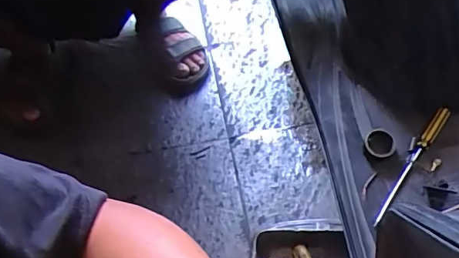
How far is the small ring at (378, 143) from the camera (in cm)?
58.8
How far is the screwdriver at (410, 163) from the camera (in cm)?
59.4
